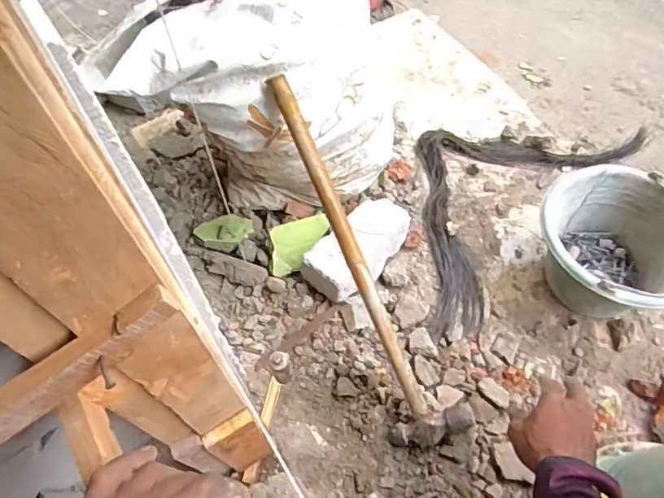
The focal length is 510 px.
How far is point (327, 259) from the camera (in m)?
0.854
